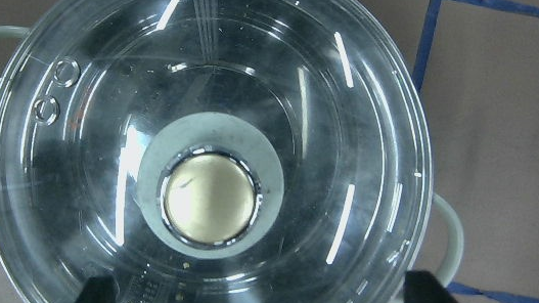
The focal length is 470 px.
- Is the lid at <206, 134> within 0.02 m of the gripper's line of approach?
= No.
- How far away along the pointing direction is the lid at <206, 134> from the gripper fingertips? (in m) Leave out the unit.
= 0.061
